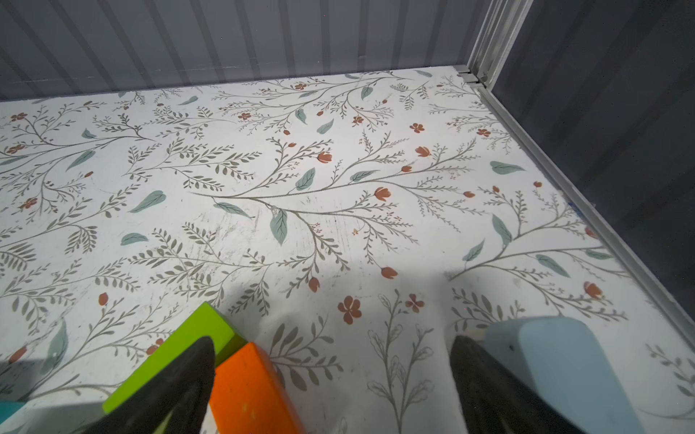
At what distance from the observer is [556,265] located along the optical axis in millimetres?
191

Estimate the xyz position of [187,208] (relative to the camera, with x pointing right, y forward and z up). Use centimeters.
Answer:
(-13.9, 22.9, 0.3)

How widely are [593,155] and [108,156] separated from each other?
1.746 ft

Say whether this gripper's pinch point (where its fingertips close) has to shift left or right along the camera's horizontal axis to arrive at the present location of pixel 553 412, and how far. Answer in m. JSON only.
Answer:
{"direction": "right", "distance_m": 0.053}

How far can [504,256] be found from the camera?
0.196 metres

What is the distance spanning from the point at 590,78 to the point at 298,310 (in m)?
0.369

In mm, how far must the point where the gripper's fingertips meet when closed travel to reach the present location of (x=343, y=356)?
70

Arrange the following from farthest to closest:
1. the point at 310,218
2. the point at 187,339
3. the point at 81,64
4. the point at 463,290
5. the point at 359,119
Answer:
the point at 81,64 → the point at 359,119 → the point at 310,218 → the point at 463,290 → the point at 187,339

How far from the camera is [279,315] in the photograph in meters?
0.171

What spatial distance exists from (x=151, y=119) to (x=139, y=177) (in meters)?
0.105

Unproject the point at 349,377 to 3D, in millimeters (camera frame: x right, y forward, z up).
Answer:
(8, 149, -94)

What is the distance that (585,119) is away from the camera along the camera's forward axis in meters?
0.267

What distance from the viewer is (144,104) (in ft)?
1.102

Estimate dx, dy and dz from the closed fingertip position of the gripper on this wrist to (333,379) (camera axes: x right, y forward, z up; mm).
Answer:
(-2, 53, -44)

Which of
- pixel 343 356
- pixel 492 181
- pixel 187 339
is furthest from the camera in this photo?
pixel 492 181

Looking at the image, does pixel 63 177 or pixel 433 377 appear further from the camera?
pixel 63 177

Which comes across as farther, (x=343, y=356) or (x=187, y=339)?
(x=343, y=356)

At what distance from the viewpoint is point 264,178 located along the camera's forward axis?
0.820 ft

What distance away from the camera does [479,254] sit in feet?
0.648

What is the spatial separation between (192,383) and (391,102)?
13.30 inches

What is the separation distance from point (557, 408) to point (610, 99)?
27.8 cm

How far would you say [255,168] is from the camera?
259 millimetres

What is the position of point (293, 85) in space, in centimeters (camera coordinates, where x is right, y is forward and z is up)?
(-6.4, 36.0, 17.5)

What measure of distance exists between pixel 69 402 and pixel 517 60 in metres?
0.565

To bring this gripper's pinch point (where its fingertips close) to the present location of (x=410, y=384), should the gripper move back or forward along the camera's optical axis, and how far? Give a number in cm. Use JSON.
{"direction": "forward", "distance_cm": 5.1}

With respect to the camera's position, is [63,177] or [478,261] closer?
[478,261]

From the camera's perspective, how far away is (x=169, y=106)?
1.089 feet
